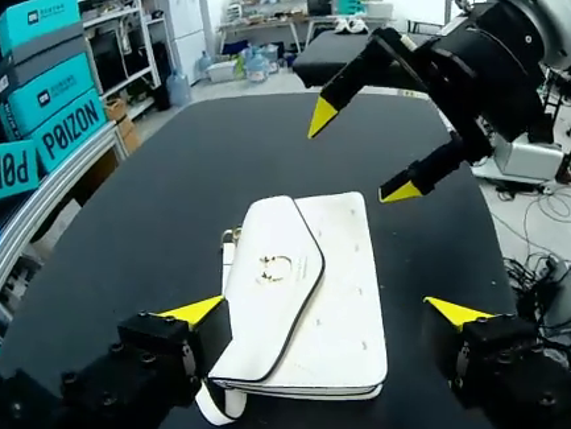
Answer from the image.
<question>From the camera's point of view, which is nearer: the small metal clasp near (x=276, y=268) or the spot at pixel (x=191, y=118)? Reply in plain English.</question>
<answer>The nearer one is the small metal clasp near (x=276, y=268).</answer>
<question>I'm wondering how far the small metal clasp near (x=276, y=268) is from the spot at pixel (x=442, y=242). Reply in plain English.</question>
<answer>That's roughly 0.20 meters.</answer>
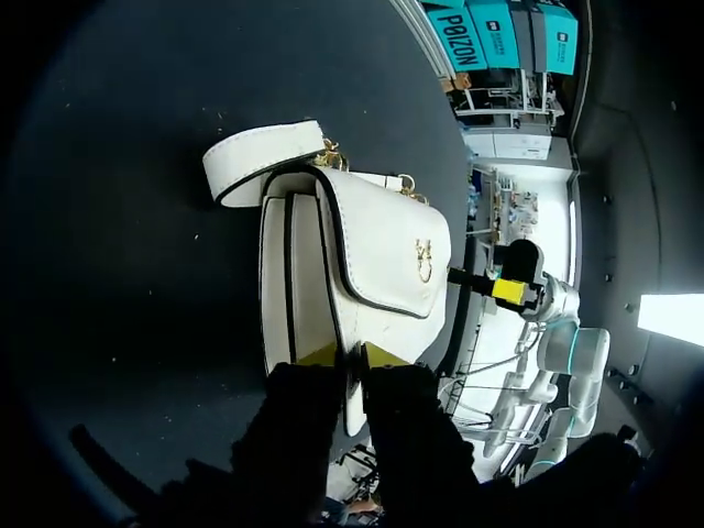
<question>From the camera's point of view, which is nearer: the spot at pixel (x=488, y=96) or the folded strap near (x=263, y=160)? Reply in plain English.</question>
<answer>The nearer one is the folded strap near (x=263, y=160).</answer>
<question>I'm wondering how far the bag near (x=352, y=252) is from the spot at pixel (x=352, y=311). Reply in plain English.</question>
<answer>That's roughly 0.03 meters.</answer>
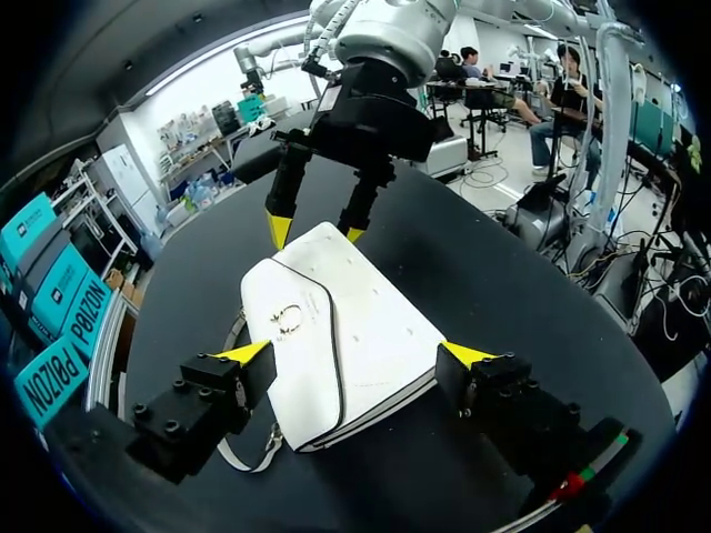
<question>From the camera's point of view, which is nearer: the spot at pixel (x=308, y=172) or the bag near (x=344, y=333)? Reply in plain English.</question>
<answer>The nearer one is the bag near (x=344, y=333).</answer>
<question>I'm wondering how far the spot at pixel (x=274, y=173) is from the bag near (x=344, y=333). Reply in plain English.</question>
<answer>That's roughly 0.63 meters.</answer>
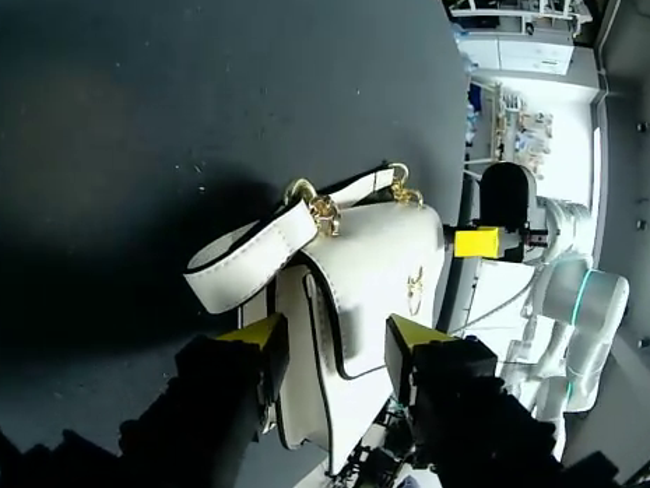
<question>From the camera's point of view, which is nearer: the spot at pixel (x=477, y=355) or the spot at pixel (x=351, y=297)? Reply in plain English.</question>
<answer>The nearer one is the spot at pixel (x=477, y=355).</answer>
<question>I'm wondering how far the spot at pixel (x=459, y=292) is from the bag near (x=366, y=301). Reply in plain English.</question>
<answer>That's roughly 1.11 meters.</answer>
